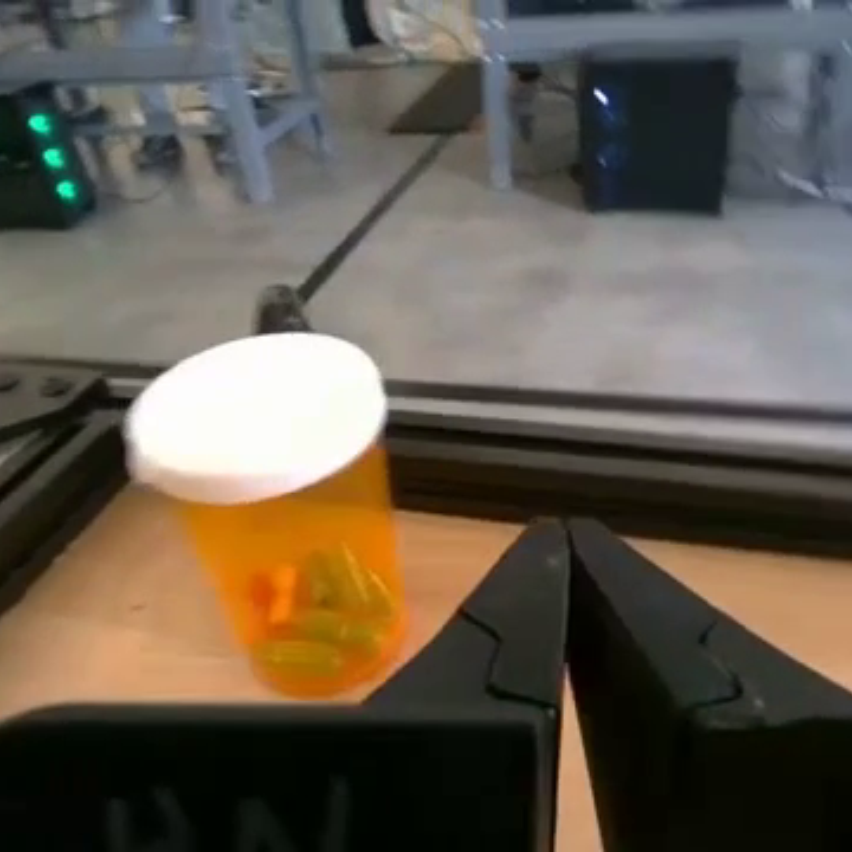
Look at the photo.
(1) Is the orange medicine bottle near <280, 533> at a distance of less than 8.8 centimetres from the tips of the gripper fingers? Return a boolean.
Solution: true
